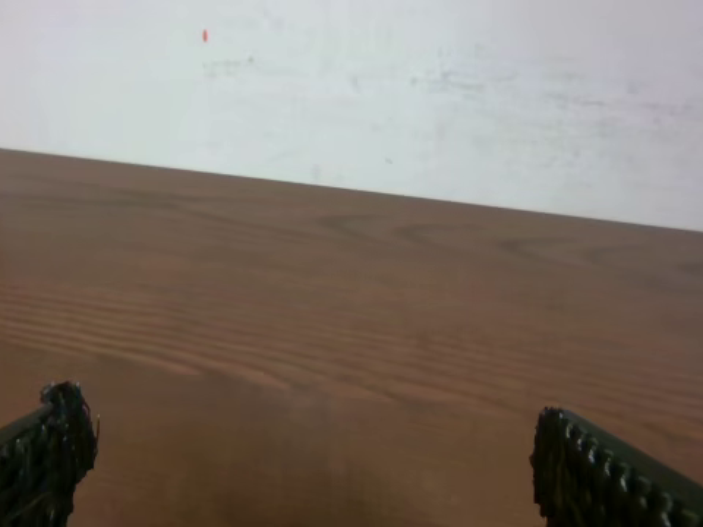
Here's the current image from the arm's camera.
For my depth test, please say which of the point at 191,278 and the point at 637,245 is the farther object. Answer in a sentence.
For the point at 191,278 versus the point at 637,245, the deeper object is the point at 637,245.
What's the depth of the point at 529,346 in this frame? Answer in a sentence.
From the viewpoint of this photo, the point at 529,346 is 15.4 inches away.
What is the distance between the camera and the point at 393,505? Answer in a sentence.
Measured from the camera, the point at 393,505 is 10.1 inches away.
the depth at the point at 277,324? Answer in a sentence.
Along the camera's viewing axis, the point at 277,324 is 14.5 inches out.
Estimate depth: the point at 129,431. Answer in a sentence.
Along the camera's viewing axis, the point at 129,431 is 10.6 inches out.
What distance is the point at 160,384 from the camera at? Answer in a sentence.
The range from the camera to the point at 160,384 is 11.9 inches.
Estimate the distance that separates the point at 529,346 and the point at 277,324. Answer in a sentence.
The vector from the point at 529,346 to the point at 277,324 has a length of 7.9 inches.
